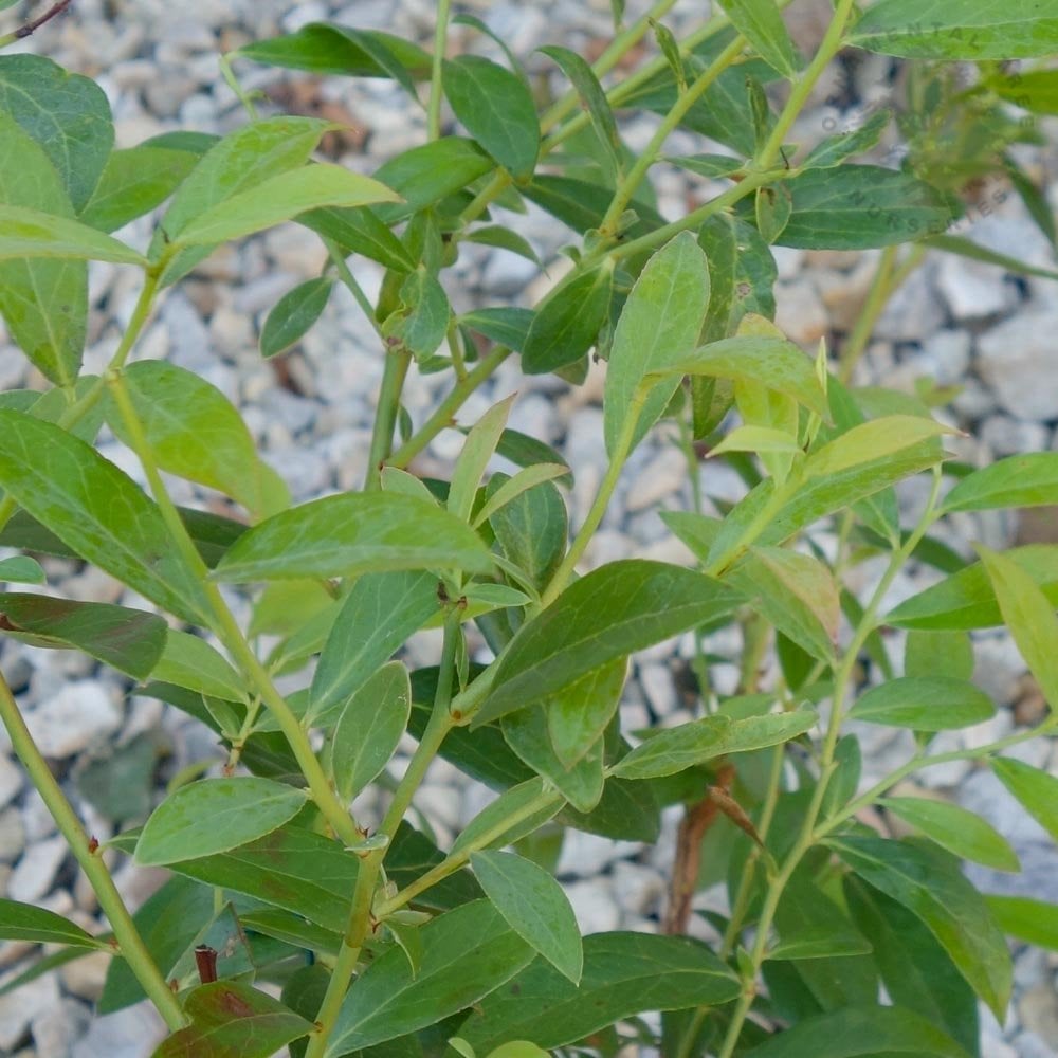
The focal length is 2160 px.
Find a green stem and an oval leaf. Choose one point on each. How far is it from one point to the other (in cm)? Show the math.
Green stem: at (231, 625), depth ≈ 43.9 cm
Oval leaf: at (216, 819), depth ≈ 45.4 cm
Offset in the image plane ≈ 4.2 cm
Depth offset = 45.4 − 43.9 = 1.5 cm
Distance = √(offset in the image plane² + depth offset²) = √(4.2² + 1.5²) = 4.5 cm
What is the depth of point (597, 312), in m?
0.582
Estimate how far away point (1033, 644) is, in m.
0.539
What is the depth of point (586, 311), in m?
0.582
